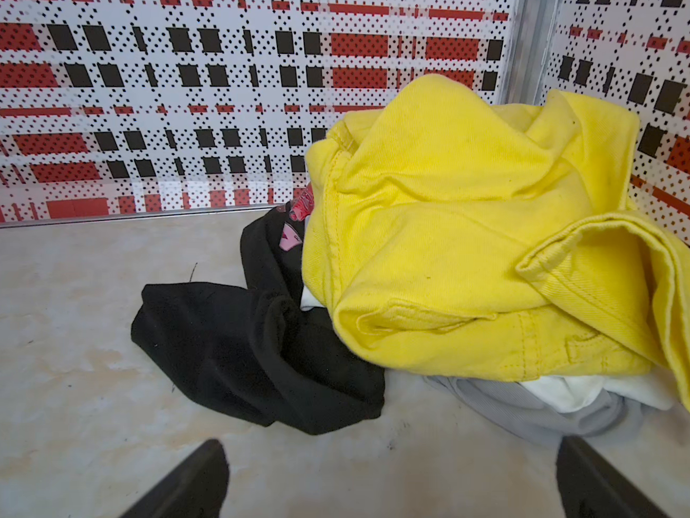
What's the z-distance of the spot at pixel [212, 274] from the camera in inches? No need to be exact.
Roughly 14 inches.
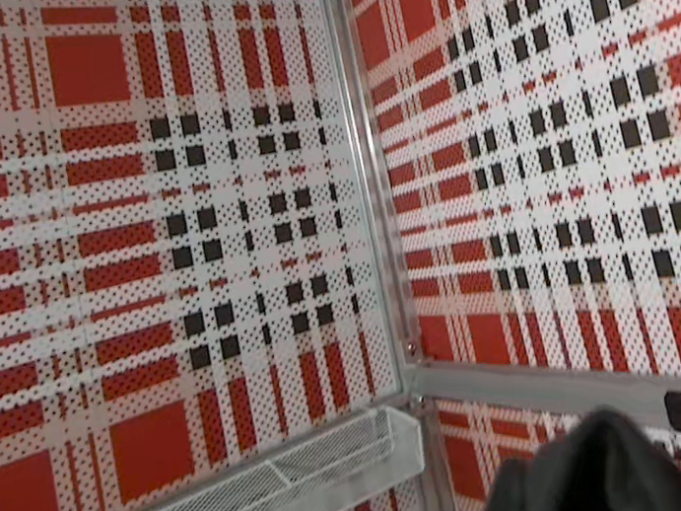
What's the z-distance of the spot at pixel [373, 51] from the camera in inches? No need to be exact.
Roughly 34 inches.
